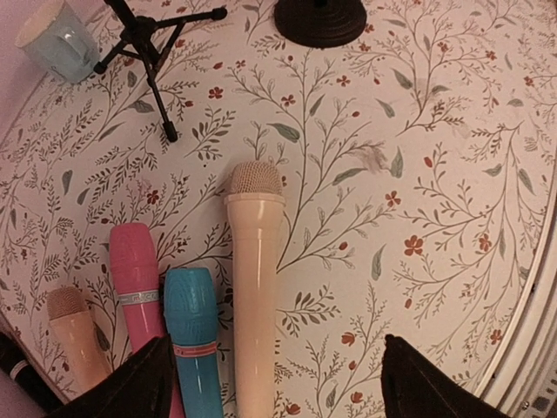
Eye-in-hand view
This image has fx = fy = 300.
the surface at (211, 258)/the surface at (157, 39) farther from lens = the surface at (157, 39)
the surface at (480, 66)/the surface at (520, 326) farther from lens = the surface at (480, 66)
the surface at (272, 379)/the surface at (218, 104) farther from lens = the surface at (218, 104)
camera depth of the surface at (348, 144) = 0.270 meters
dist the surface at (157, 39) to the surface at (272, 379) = 0.412 meters
